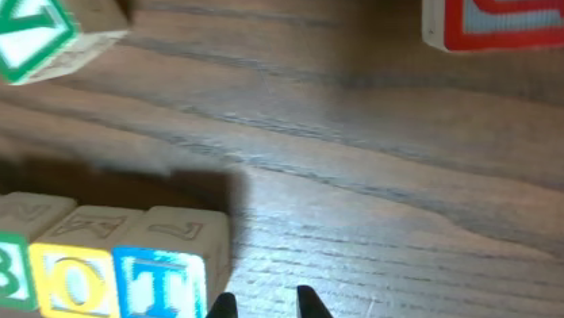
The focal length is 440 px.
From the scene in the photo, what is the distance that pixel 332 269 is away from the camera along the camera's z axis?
0.517 feet

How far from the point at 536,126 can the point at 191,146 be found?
0.351ft

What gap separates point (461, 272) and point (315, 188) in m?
0.057

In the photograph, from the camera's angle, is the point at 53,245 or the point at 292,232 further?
the point at 292,232

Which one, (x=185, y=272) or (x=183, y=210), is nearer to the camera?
(x=185, y=272)

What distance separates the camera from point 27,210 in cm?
15.3

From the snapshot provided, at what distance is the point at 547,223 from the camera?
14.1 cm

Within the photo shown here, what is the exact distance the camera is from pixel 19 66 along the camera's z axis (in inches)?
4.62

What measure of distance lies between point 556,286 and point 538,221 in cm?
2.5

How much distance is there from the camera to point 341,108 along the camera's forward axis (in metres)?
0.139

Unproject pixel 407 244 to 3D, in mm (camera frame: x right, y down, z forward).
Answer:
(42, 29, 150)

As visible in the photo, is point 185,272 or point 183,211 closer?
point 185,272

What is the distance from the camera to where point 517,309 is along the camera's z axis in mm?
152

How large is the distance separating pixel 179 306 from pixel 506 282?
0.352ft

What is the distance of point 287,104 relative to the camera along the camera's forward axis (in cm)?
14.1

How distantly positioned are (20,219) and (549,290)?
18.0 centimetres

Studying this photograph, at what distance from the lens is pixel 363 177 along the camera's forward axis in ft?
0.476

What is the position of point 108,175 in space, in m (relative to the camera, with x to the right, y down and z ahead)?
(-0.064, 0.006, 0.159)

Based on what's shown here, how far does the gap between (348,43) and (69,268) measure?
0.111m

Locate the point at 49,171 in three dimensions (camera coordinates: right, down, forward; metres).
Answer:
(-0.089, 0.005, 0.162)

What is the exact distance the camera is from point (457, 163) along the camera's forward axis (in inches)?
5.49
